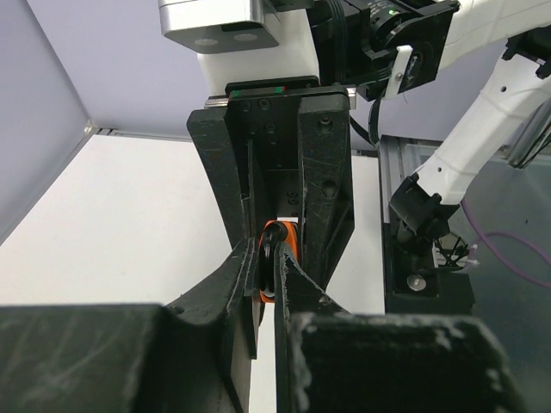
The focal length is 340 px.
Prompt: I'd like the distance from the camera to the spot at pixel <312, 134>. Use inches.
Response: Roughly 6.2 inches from the viewpoint.

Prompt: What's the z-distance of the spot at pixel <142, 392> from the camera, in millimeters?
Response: About 30 millimeters.

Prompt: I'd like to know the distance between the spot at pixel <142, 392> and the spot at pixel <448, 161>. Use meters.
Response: It's about 0.493 meters.

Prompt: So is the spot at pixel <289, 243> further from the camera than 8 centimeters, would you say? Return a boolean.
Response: true

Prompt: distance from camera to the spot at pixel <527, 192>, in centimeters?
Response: 68.0 centimeters from the camera.

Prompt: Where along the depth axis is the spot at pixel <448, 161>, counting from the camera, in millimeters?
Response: Somewhere near 453 millimeters.

